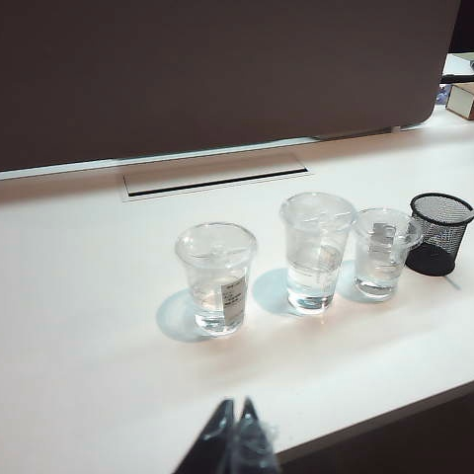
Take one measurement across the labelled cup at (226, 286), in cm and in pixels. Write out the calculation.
Physical size ≈ 13.8 cm
Edge pixels: (209, 223), (238, 326)
Size in the image = √((238 − 209)² + (326 − 223)²) = 107 px
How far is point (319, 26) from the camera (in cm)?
93.1
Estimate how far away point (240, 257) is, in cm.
51.3
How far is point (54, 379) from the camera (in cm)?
50.9
